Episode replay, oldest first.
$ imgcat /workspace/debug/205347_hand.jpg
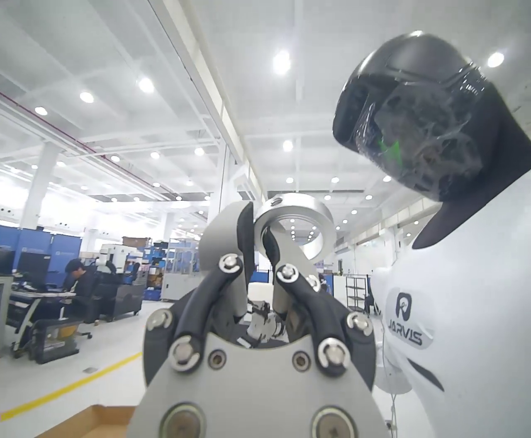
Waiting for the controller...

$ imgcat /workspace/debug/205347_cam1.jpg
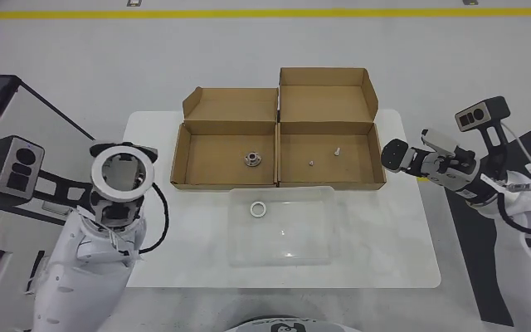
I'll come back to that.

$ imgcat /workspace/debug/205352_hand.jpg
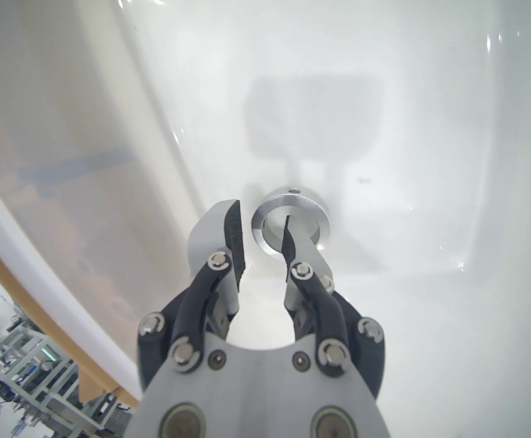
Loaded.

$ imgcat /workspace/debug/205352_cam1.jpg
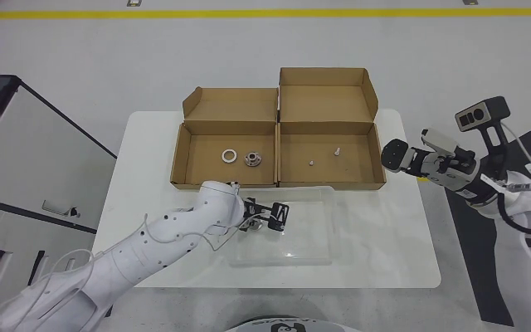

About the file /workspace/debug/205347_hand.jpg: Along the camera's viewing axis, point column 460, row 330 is 16 cm out.
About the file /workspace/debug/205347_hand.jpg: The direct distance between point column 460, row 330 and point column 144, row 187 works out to 784 cm.
